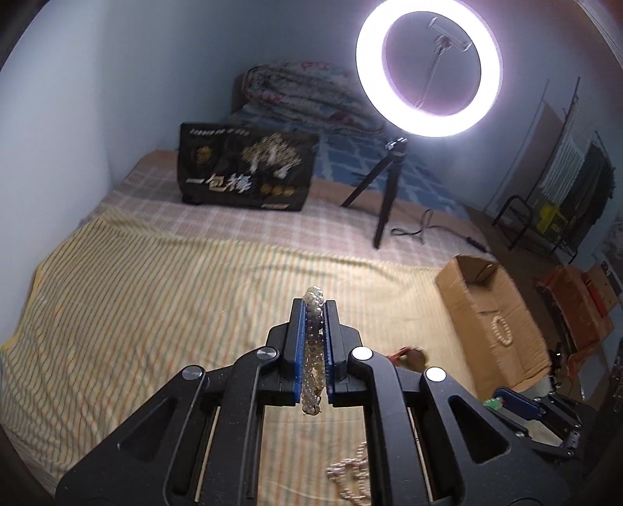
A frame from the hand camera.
Question: Please report the distance between the lens and pixel 197,371. In inches, please.
Answer: ~2.6 inches

Question: How far is pixel 263,211 from pixel 347,321 (inches)?
Answer: ~9.5 inches

Question: What's the depth of pixel 348,316 in this frame (inches)?
Answer: ~11.9 inches

Question: Report the depth value at pixel 347,321. In inches, please.
Answer: ~11.6 inches

Question: From this vantage point, how far off is pixel 420,337 (inches)?
Answer: ~11.7 inches

Question: Tell me the distance from the viewpoint to pixel 263,211. In inches, please.
Answer: ~16.6 inches

Question: Pixel 405,304 or pixel 265,86, farther from camera?
Answer: Pixel 265,86

